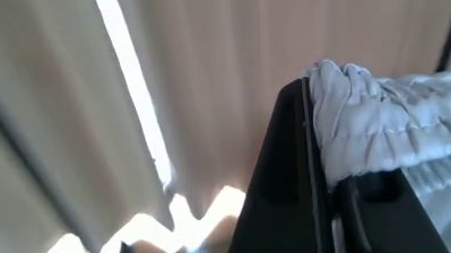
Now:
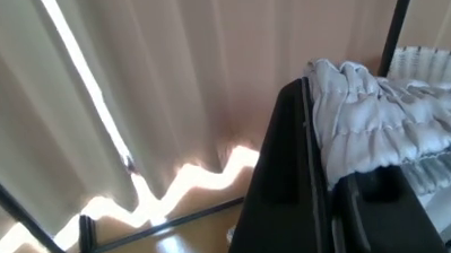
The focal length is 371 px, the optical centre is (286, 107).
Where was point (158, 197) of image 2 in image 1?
[198, 217]
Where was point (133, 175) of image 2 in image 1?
[176, 195]
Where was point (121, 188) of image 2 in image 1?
[162, 208]
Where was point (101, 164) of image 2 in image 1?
[146, 183]
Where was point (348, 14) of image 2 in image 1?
[393, 45]
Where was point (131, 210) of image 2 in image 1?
[171, 229]
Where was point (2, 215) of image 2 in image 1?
[50, 228]
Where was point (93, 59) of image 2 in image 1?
[150, 82]
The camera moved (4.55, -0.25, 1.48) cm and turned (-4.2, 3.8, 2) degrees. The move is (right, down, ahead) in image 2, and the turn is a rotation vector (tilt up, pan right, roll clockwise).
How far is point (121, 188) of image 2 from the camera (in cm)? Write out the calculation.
Same point in image 1: (162, 208)
Lens distortion: small
Without the rotation = (162, 208) rotated by (4.2, -3.8, -2) degrees = (140, 186)
Disparity in x = 140 − 121 = 19 px
Pixels from centre = 140 − 286 = -146 px
Depth = (focal length × move right − pixels from centre × move ahead) / disparity = (371 × 4.55 − (-146) × 1.48) / 19 = (1688.05 − (-216.08)) / 19 = 1904.13 / 19 = 100.2 cm
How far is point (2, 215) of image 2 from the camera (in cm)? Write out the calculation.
Same point in image 1: (50, 228)
Lens distortion: small
Without the rotation = (50, 228) rotated by (4.2, -3.8, -2) degrees = (24, 212)
Disparity in x = 24 − 2 = 22 px
Pixels from centre = 24 − 286 = -262 px
Depth = (focal length × move right − pixels from centre × move ahead) / disparity = (371 × 4.55 − (-262) × 1.48) / 22 = (1688.05 − (-387.76)) / 22 = 2075.81 / 22 = 94.4 cm
